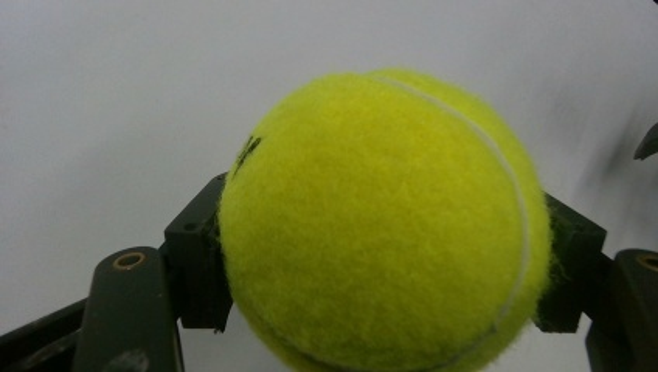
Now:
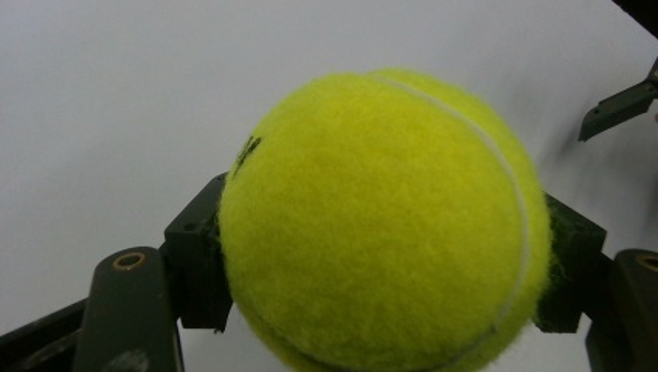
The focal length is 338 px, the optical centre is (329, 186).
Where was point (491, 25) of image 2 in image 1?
[528, 25]
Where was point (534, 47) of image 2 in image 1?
[575, 51]
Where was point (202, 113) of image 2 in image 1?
[203, 116]
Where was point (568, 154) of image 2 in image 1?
[615, 171]
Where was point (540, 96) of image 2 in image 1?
[583, 106]
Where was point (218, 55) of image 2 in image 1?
[223, 47]
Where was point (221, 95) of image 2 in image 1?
[225, 95]
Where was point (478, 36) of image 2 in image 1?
[515, 37]
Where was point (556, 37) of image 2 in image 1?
[599, 41]
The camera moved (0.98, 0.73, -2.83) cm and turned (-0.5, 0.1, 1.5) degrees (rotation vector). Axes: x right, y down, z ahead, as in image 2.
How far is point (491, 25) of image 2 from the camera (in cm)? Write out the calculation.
Same point in image 1: (528, 25)
Lens distortion: small
Without the rotation = (528, 25) rotated by (0.5, -0.1, -1.5) degrees = (524, 16)
Shift in x = 524 − 491 = 33 px
Pixels from centre = 524 − 329 = 195 px
Depth = (focal length × move right − pixels from centre × move ahead) / shift = (338 × 0.98 − 195 × (-2.83)) / 33 = (331.24 − (-551.85)) / 33 = 883.09 / 33 = 26.8 cm
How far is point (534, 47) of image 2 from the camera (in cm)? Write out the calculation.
Same point in image 1: (575, 51)
Lens distortion: small
Without the rotation = (575, 51) rotated by (0.5, -0.1, -1.5) degrees = (571, 41)
Shift in x = 571 − 534 = 37 px
Pixels from centre = 571 − 329 = 242 px
Depth = (focal length × move right − pixels from centre × move ahead) / shift = (338 × 0.98 − 242 × (-2.83)) / 37 = (331.24 − (-684.86)) / 37 = 1016.1 / 37 = 27.5 cm
